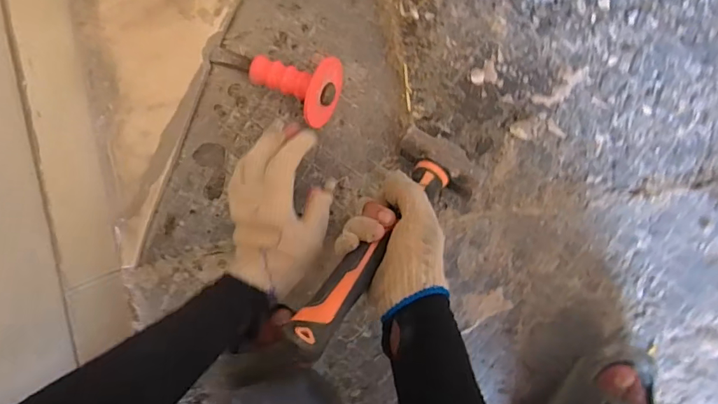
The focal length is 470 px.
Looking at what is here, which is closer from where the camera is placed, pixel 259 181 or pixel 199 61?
pixel 259 181

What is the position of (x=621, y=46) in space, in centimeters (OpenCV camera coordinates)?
(30.1, -17.8, 53.3)

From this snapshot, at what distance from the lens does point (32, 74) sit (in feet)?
1.574

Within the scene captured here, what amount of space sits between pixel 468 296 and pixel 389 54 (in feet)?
1.001

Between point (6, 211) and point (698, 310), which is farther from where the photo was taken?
point (698, 310)

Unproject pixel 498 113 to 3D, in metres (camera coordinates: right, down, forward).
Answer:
(0.164, -0.104, 0.550)

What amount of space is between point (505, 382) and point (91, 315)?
1.596ft

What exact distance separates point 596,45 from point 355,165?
0.310 meters

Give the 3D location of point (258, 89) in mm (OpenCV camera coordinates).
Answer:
(-122, -137, 566)

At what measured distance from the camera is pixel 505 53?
21.29 inches

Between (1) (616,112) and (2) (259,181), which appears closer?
(2) (259,181)

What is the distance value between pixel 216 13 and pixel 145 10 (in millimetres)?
87

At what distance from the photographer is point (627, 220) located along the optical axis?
1.796 feet

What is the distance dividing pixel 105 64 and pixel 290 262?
0.346 meters

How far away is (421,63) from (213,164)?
28.0cm

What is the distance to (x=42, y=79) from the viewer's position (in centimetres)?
49.3

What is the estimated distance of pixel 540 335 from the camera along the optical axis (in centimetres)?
56.1

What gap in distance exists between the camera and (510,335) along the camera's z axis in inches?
22.34

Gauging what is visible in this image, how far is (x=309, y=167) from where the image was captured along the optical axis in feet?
1.843

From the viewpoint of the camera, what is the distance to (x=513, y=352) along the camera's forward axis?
568 mm

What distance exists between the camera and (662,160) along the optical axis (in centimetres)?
53.8
